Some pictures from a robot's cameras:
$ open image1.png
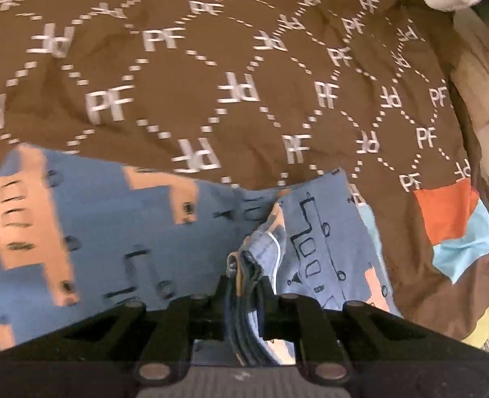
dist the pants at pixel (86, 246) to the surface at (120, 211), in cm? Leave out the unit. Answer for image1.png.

3.0

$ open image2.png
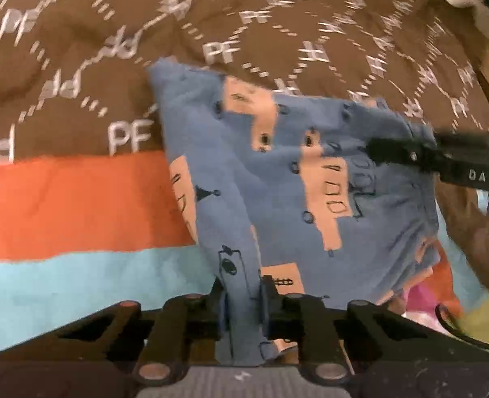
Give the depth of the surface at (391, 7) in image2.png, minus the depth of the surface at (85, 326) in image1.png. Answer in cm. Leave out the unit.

31.6

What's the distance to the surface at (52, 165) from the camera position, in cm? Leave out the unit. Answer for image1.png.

14.8

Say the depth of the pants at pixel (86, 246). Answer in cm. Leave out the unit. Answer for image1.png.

15.8

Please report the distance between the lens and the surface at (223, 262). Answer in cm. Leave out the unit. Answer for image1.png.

18.9

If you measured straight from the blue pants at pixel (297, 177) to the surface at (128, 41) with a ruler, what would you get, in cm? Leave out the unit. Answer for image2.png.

18.7

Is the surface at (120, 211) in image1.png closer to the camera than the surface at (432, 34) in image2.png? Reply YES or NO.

YES

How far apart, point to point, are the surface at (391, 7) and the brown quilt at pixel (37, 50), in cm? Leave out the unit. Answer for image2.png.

50.8

